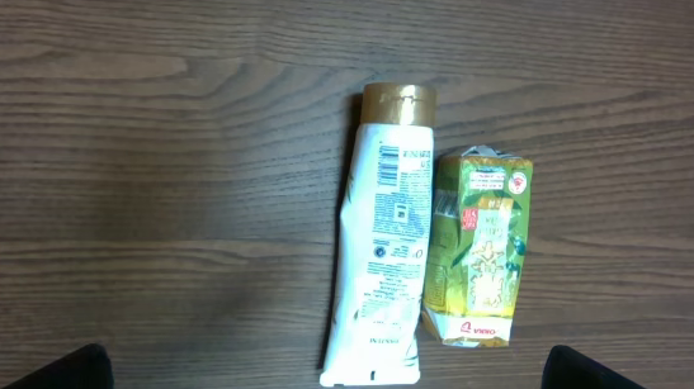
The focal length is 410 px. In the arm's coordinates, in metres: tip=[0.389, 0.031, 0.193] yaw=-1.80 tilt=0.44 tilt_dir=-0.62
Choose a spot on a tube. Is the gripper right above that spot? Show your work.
Tube: pixel (371, 359)
Where the gripper would land: (269, 256)
Error right in the image ≈ 0.070 m
Error up in the image ≈ -0.070 m
Image right, in the arm's axes = (cos(yaw), sin(yaw)) = (cos(-1.80), sin(-1.80)) = (-0.227, -0.974)
Image up, in the arm's axes = (-sin(yaw), cos(yaw)) = (0.974, -0.227)
Move = error right × image right + error up × image up = 0.070 × (-0.227, -0.974) + (-0.070) × (0.974, -0.227) = (-0.084, -0.052) m
Goal = tip + move = (0.389, 0.031) + (-0.084, -0.052) = (0.305, -0.021) m
Length of the move = √((-0.084)² + (-0.052)²) = 0.099 m
Lined up (within 0.02 m)? 0.099 ≥ 0.02, so no
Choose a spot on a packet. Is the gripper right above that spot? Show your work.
Packet: pixel (477, 248)
Where the gripper would land: (269, 256)
Error right in the image ≈ 0.127 m
Error up in the image ≈ 0.010 m
Image right, in the arm's axes = (cos(yaw), sin(yaw)) = (cos(-1.80), sin(-1.80)) = (-0.227, -0.974)
Image up, in the arm's axes = (-sin(yaw), cos(yaw)) = (0.974, -0.227)
Move = error right × image right + error up × image up = 0.127 × (-0.227, -0.974) + 0.010 × (0.974, -0.227) = (-0.019, -0.126) m
Goal = tip + move = (0.389, 0.031) + (-0.019, -0.126) = (0.370, -0.095) m
Length of the move = √((-0.019)² + (-0.126)²) = 0.127 m
Lined up (within 0.02 m)? 0.127 ≥ 0.02, so no
